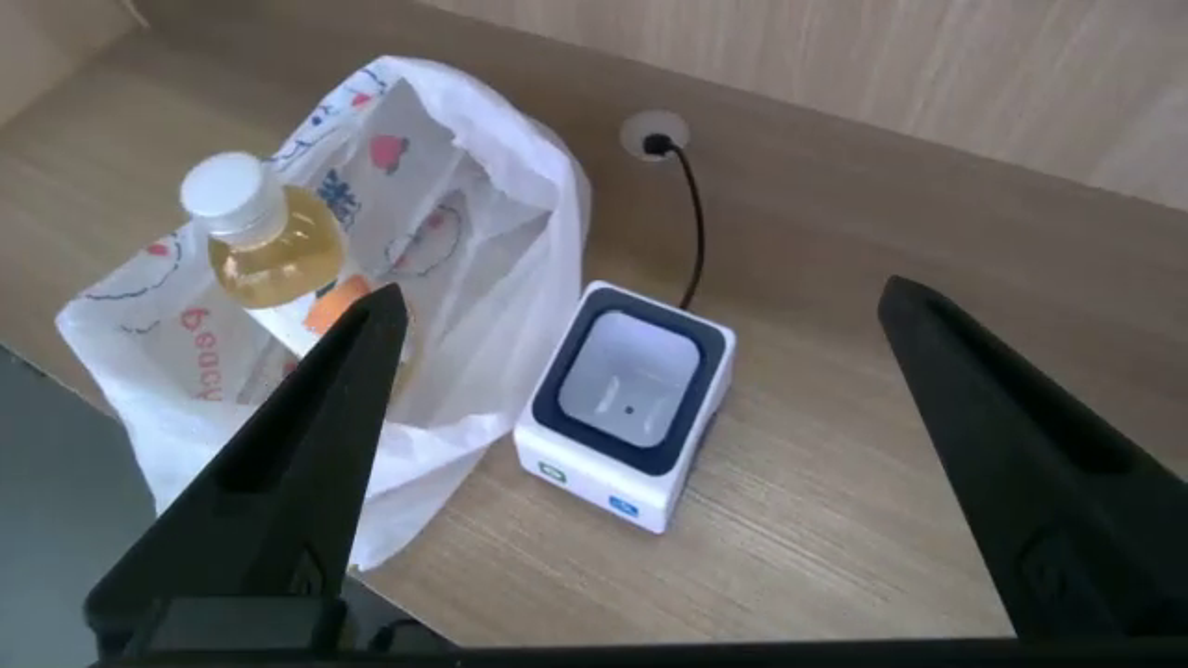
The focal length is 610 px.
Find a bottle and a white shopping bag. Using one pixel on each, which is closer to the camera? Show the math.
Bottle: at (283, 266), depth ≈ 29.2 cm
White shopping bag: at (451, 184), depth ≈ 48.4 cm
Compare the depths: 29.2 < 48.4
Closer to the camera: bottle
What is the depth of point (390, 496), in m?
0.35
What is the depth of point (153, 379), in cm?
33.9
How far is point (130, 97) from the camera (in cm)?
59.6
